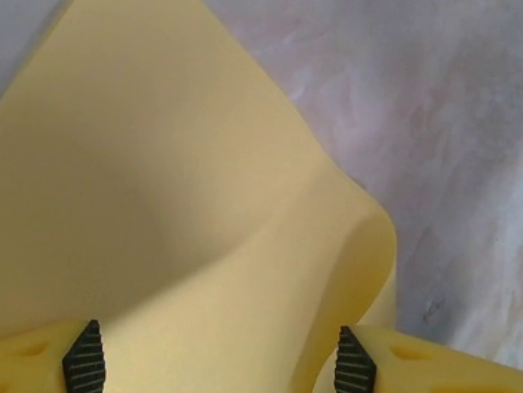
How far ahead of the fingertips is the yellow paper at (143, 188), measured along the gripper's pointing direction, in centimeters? 1.8 cm
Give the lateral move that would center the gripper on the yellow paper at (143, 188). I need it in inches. left: 0.6 in
